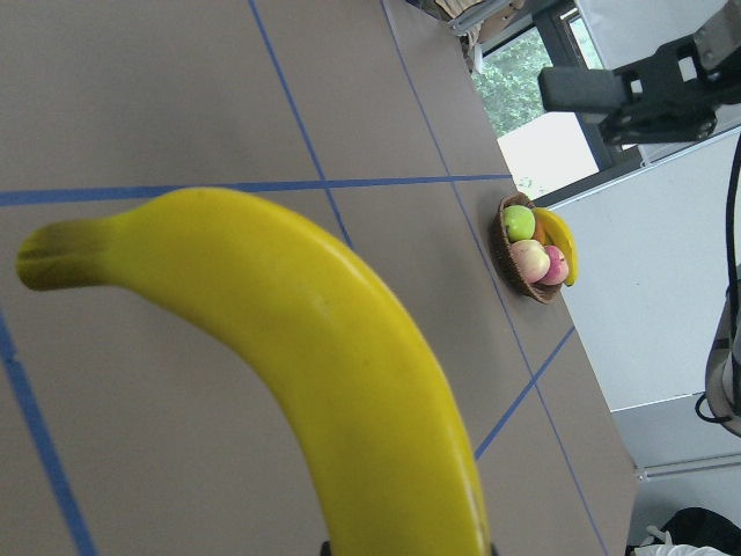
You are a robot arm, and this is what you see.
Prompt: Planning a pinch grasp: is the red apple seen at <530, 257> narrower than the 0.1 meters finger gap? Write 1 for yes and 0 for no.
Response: 1

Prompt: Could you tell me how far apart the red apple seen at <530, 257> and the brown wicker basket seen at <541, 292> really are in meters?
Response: 0.13 meters

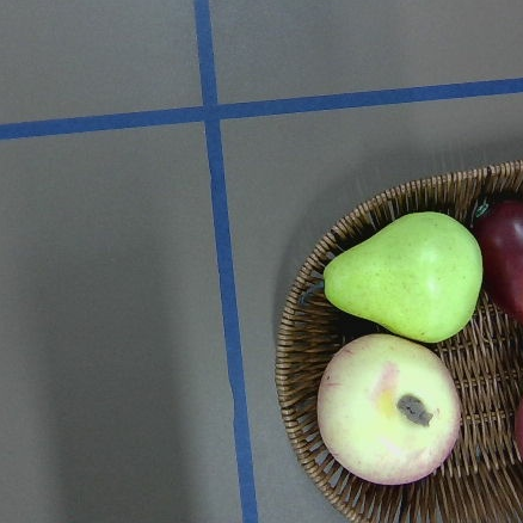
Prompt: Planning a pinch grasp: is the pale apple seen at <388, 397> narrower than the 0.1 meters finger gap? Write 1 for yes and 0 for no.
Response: 1

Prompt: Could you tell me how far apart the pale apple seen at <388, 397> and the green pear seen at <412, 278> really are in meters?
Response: 0.07 meters

